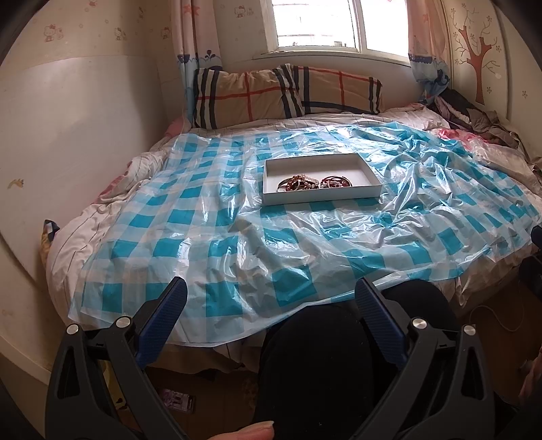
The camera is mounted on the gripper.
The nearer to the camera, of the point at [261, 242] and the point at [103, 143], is the point at [261, 242].
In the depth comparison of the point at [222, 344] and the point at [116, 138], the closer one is the point at [222, 344].
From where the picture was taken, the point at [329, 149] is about 71 cm away.
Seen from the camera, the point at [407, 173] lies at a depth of 50 cm.
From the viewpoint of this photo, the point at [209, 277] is 32 cm away.
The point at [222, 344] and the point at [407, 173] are 61 cm apart.
